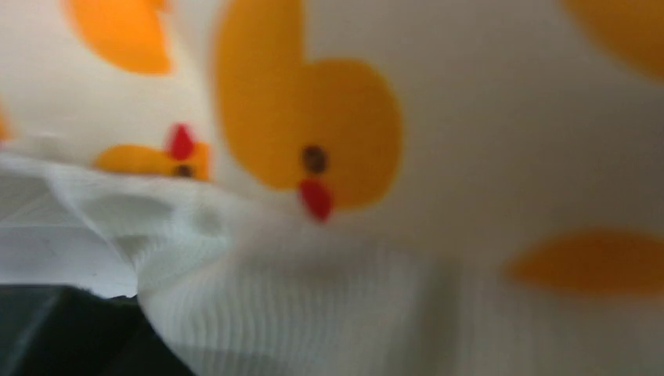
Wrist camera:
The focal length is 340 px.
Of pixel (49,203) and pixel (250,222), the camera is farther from pixel (49,203).
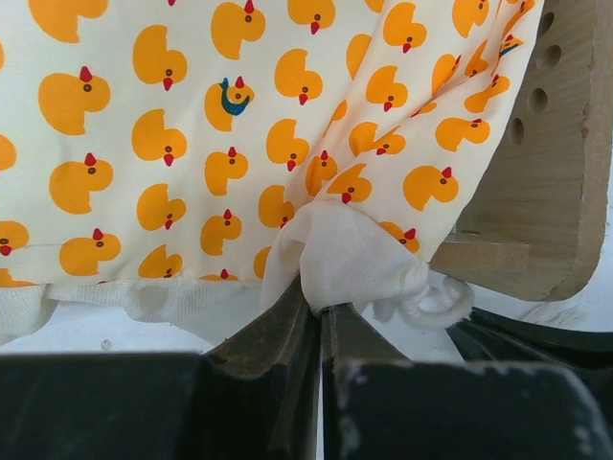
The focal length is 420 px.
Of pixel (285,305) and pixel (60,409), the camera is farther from pixel (285,305).
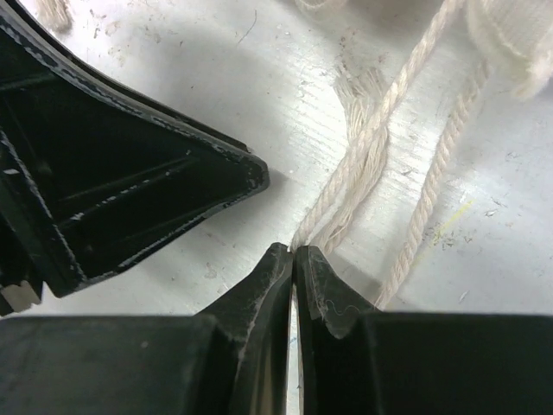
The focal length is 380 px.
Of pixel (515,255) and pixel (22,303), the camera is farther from pixel (515,255).
